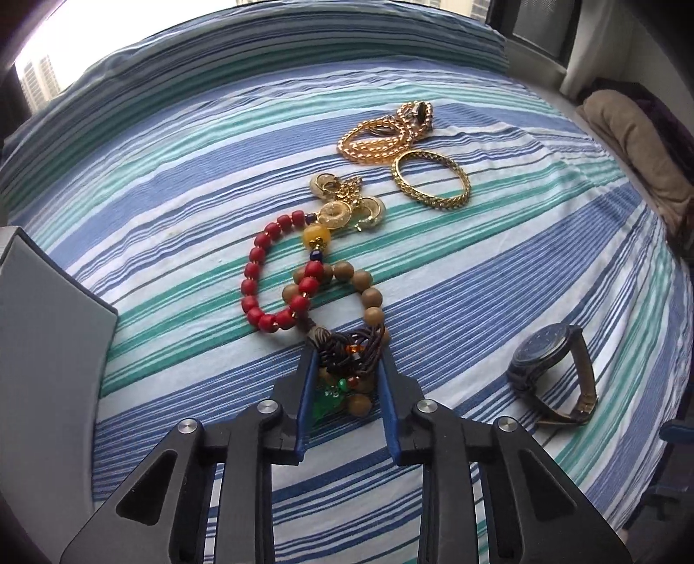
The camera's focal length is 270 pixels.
Query: What depth does the camera see pixel (423, 148) at? Report lengths in metres.
Result: 0.219 m
Query: At what distance from the camera does pixel (184, 221) appear? Report lengths in metres.
Result: 0.172 m
Query: Which one is closer to the lens, pixel (277, 95) or pixel (169, 415), in this image?
Result: Pixel (169, 415)
Query: Of pixel (355, 157) and pixel (523, 395), which has the smaller depth?
Result: Pixel (523, 395)
Query: Checking: how far is pixel (496, 313) from my camera right now? Report lengths in metres.
Result: 0.149 m
Query: What distance is there between pixel (423, 148) and pixel (277, 95)? Report lengths in metres.
Result: 0.201 m
